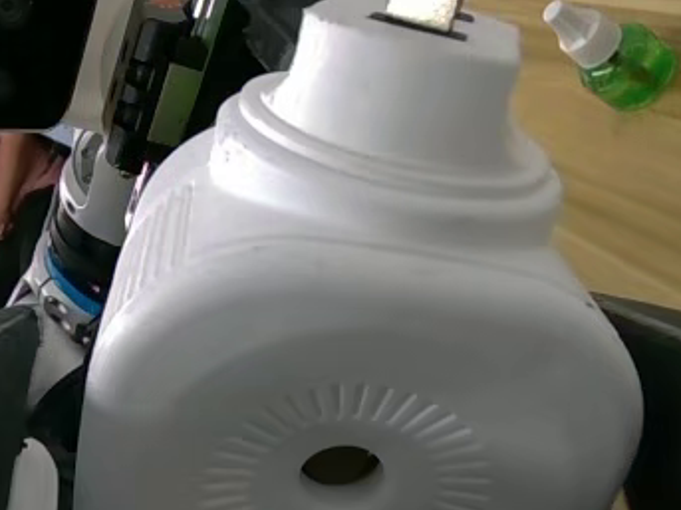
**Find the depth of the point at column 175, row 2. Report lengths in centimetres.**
Close to 18.0 centimetres.

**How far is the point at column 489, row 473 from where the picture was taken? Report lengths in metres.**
The depth is 0.083 metres.

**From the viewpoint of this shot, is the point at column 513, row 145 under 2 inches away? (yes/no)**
no

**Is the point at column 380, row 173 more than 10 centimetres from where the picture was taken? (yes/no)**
no

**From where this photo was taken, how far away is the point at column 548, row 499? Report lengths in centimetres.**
Depth: 8.5 centimetres.

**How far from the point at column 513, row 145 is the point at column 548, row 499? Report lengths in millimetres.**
approx 37 millimetres

